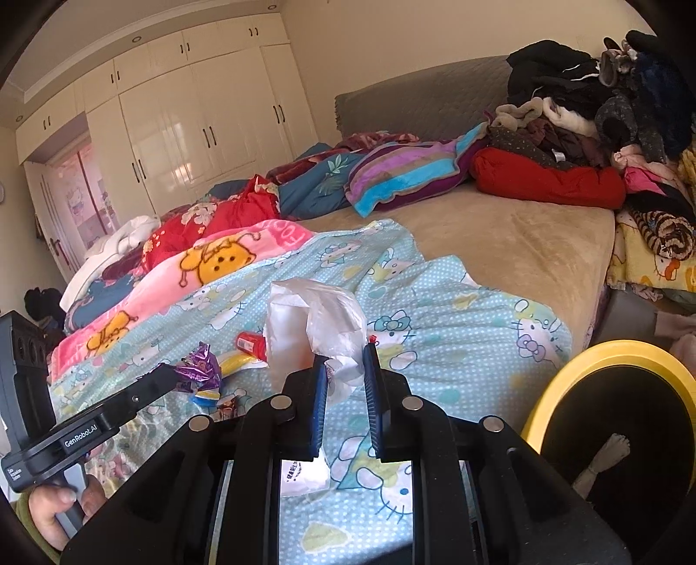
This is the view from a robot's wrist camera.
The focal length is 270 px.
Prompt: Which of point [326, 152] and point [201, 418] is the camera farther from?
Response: point [326, 152]

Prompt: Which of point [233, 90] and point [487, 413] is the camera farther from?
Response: point [233, 90]

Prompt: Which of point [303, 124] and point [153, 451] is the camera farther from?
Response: point [303, 124]

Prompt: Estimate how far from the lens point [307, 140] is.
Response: approx. 2.74 m

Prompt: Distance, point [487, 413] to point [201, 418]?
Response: approx. 0.24 m

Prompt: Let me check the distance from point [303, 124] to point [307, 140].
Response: approx. 0.20 m

